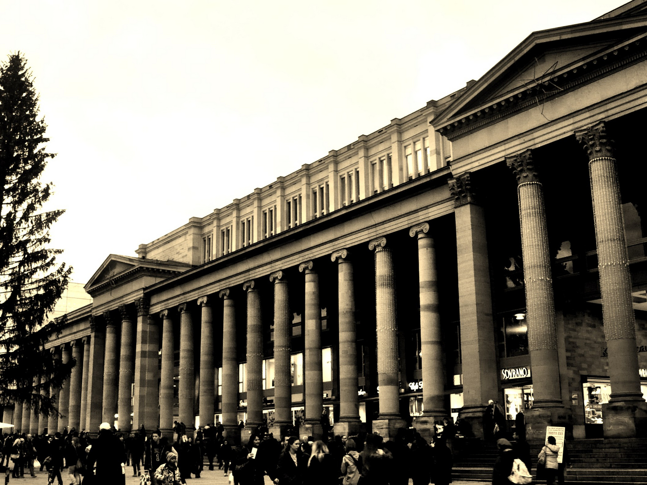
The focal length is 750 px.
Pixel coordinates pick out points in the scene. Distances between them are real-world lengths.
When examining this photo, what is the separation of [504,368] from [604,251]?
37.0 ft

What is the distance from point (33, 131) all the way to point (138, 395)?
26367 mm

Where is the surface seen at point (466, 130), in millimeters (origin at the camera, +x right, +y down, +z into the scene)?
(6259, -4902, 33064)

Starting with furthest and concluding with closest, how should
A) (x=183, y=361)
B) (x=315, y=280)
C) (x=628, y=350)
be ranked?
(x=183, y=361) > (x=315, y=280) > (x=628, y=350)

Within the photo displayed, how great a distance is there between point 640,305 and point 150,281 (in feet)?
129

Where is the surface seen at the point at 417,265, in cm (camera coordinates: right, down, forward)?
(556, 134, 4443)

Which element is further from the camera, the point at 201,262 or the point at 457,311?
the point at 201,262

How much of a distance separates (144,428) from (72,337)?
25.6m

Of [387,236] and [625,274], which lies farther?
[387,236]

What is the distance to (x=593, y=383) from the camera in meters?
33.7

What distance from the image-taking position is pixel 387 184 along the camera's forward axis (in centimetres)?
4464

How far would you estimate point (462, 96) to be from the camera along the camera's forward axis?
3240 cm

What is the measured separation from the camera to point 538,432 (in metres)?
27.3

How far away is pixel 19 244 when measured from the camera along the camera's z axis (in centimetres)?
3631

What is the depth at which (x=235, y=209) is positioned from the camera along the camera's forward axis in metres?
57.8

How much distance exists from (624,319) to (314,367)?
19.9 meters

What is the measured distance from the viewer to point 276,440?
15110 mm

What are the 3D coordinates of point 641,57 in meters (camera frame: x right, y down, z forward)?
(11.21, -6.54, 26.67)

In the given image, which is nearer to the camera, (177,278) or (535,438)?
(535,438)

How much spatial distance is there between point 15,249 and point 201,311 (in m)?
19.5

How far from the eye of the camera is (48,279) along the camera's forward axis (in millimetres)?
37428

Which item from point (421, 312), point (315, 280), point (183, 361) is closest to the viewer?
point (421, 312)

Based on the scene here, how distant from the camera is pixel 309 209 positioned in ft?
164
